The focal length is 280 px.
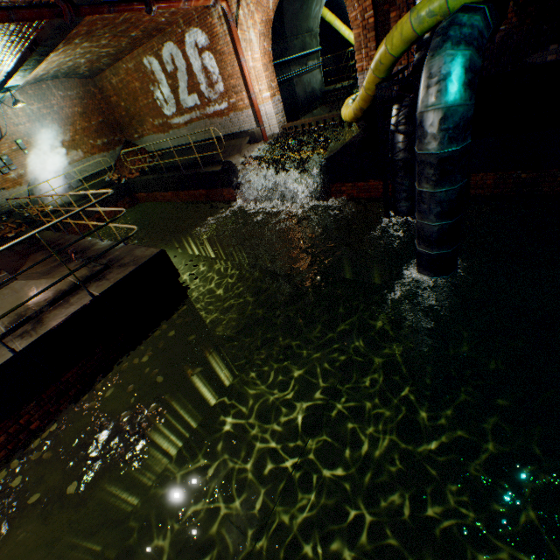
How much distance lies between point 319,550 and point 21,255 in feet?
33.6

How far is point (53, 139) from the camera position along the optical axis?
13453 mm

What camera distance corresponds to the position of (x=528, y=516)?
5047 millimetres

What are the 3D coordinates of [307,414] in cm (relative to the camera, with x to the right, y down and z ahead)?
(73, 355, 740)

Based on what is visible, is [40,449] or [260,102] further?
[260,102]

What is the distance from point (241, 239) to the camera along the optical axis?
12.0 m

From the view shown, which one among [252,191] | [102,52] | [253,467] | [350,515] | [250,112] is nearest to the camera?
[350,515]

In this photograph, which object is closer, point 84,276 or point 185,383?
point 84,276

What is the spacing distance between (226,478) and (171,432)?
5.41 feet

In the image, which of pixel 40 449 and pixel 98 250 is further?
pixel 98 250

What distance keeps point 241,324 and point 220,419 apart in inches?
160

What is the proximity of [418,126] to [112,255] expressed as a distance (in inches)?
246

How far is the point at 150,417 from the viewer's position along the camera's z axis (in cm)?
605

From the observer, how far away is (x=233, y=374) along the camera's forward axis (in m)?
7.93

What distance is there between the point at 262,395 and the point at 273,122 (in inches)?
369

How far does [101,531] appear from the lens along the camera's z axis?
219 inches

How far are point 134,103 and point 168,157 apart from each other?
9.35 feet

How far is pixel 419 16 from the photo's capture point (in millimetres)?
4160

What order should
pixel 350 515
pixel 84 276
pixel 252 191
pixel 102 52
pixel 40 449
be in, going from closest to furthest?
pixel 40 449 → pixel 84 276 → pixel 350 515 → pixel 252 191 → pixel 102 52

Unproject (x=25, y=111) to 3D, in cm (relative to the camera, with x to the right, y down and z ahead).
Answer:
(-1139, -755, 1255)

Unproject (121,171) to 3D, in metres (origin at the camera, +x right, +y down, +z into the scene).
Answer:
(-8.76, -6.01, 15.44)

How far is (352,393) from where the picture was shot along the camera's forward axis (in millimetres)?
7652

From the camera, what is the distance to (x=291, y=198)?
936 centimetres
